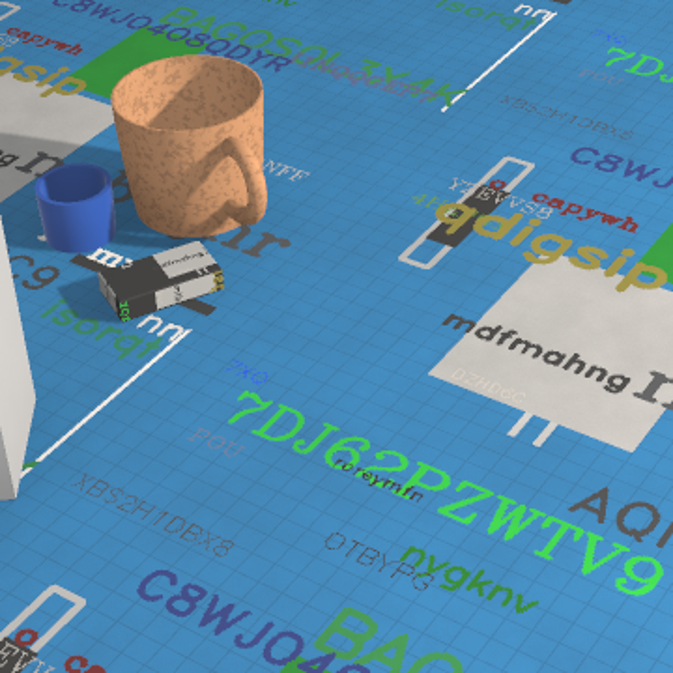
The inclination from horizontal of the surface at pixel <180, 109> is 86 deg.
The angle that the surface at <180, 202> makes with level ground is 84 deg.
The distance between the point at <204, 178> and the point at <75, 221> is 7.1 centimeters.
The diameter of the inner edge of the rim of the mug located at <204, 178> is 7.7 centimeters.
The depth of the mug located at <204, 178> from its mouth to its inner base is 6.5 centimeters.
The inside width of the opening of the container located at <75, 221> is 3.5 centimeters.
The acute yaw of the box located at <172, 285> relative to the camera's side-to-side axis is 27 deg.
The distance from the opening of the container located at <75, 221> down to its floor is 2.4 centimeters.
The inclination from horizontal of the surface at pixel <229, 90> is 87 deg.
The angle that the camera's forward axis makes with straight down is 52 deg.
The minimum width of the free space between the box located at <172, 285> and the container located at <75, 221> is 3.6 centimeters.
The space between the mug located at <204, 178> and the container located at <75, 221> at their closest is 0.9 centimeters.
